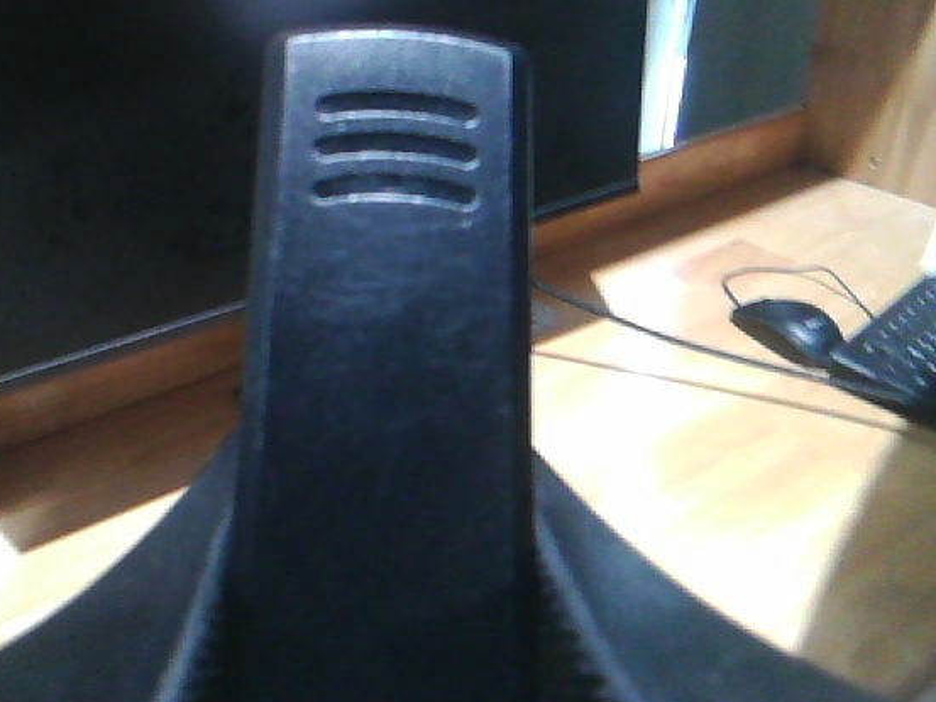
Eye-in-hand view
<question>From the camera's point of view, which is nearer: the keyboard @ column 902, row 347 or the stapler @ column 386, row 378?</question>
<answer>The stapler</answer>
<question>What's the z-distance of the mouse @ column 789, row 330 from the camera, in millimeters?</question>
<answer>Approx. 781 mm</answer>
